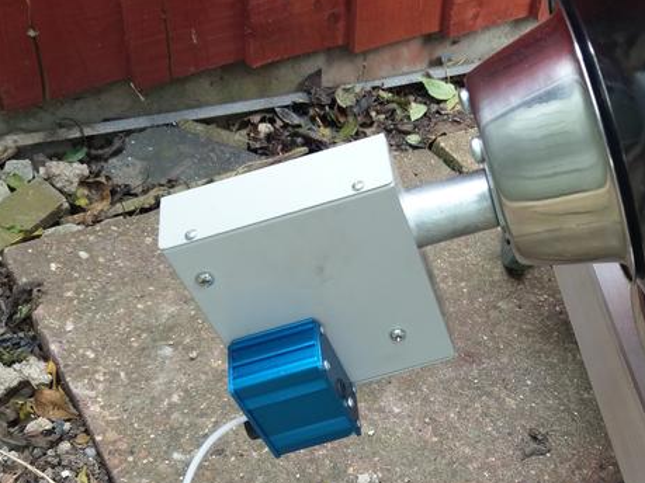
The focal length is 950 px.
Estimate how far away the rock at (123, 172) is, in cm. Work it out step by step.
Endpoints: (104, 172), (147, 172)
True span ≈ 4.2 cm
Apparent span = 147 - 104 = 43 px
Depth = focal length · true span / apparent span = 950 · 4.2 / 43 = 92.8 cm
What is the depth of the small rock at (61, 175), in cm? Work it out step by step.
Endpoints: (38, 173), (89, 173)
True span ≈ 5.0 cm
Apparent span = 89 - 38 = 51 px
Depth = focal length · true span / apparent span = 950 · 5.0 / 51 = 93.1 cm
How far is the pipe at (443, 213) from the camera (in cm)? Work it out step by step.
Endpoints: (407, 221), (492, 198)
True span ≈ 3.7 cm
Apparent span = √((492 - 407)² + (221 - 198)²) = 88 px
Depth = focal length · true span / apparent span = 950 · 3.7 / 88 = 39.9 cm
